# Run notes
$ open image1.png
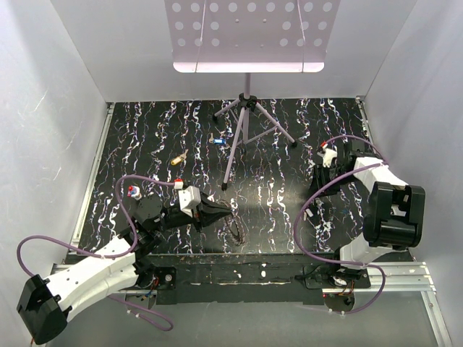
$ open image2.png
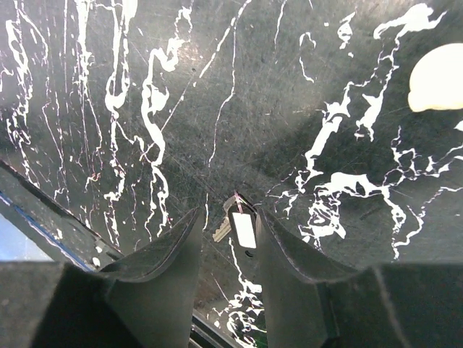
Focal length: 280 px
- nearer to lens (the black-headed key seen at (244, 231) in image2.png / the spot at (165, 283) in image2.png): The spot at (165, 283) in image2.png
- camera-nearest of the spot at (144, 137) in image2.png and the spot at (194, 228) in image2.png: The spot at (194, 228) in image2.png
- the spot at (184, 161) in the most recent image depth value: 210 millimeters
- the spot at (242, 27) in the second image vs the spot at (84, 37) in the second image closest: The spot at (242, 27) in the second image
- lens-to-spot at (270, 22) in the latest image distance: 140 millimeters
